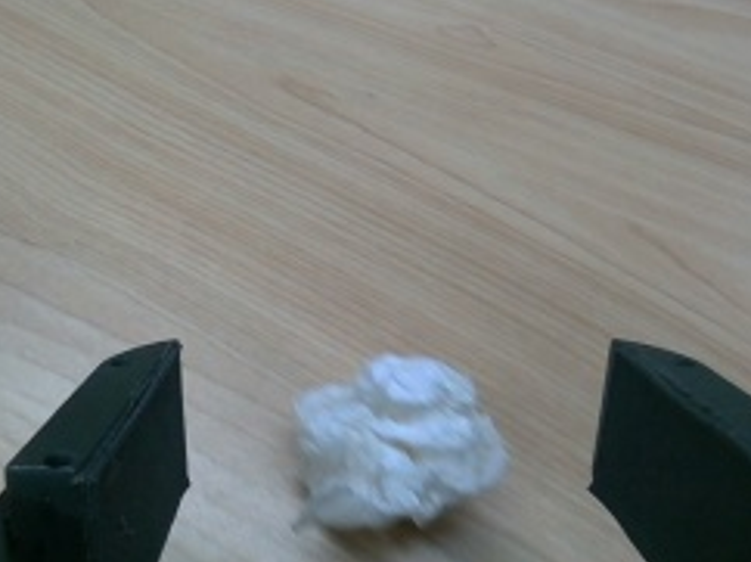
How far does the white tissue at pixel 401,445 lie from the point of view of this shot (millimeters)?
Maybe 123 mm.
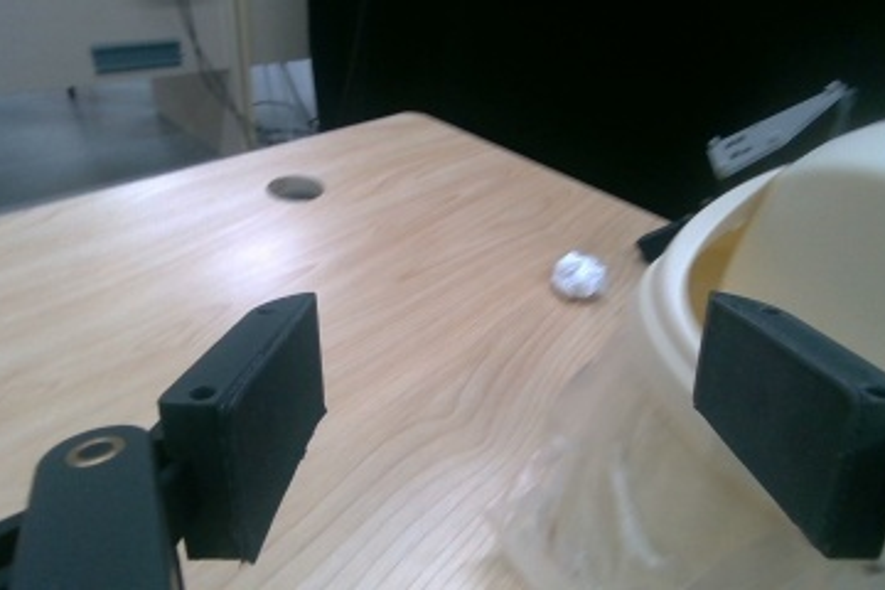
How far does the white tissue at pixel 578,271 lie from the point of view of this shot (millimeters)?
Maybe 404 mm.
